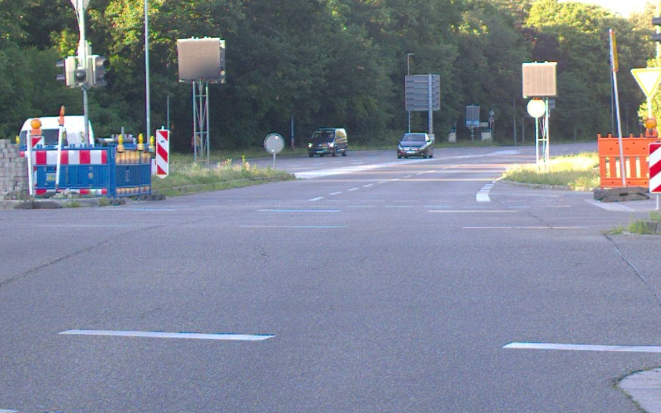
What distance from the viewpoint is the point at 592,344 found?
1341 cm

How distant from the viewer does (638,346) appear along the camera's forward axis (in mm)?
13293

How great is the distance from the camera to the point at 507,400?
11.1 metres

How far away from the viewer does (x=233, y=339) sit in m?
14.0

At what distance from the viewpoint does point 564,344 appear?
44.1 feet

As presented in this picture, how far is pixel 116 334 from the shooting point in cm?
1444

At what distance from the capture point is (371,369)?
12471 millimetres

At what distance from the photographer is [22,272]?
20.0 meters

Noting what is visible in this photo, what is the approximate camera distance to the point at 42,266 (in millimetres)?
20740
